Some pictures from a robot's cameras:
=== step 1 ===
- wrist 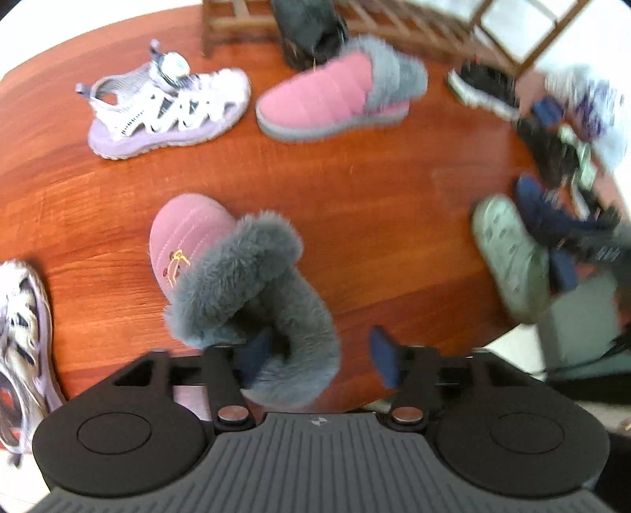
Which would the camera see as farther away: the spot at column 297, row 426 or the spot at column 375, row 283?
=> It would be the spot at column 375, row 283.
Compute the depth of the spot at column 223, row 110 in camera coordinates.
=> Roughly 11.2 in from the viewpoint.
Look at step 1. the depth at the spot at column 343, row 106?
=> The camera is 11.2 in from the spot at column 343, row 106.
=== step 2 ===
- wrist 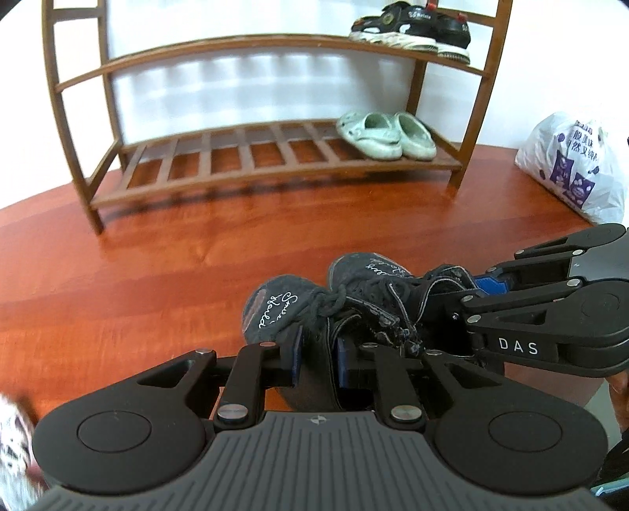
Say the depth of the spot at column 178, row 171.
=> Around 20.1 in.
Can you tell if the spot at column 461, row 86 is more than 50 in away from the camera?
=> no
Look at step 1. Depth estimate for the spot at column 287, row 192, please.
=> It's about 12.4 in away.
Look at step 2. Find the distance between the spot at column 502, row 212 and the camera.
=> I'd estimate 20.5 in.
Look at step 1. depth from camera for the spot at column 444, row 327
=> I'd say 12.2 in.
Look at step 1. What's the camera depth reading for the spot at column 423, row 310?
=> It's about 12.2 in away.
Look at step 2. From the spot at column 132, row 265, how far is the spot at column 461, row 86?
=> Best guess: 33.2 in.
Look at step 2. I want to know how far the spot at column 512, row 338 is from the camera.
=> 4.3 in.
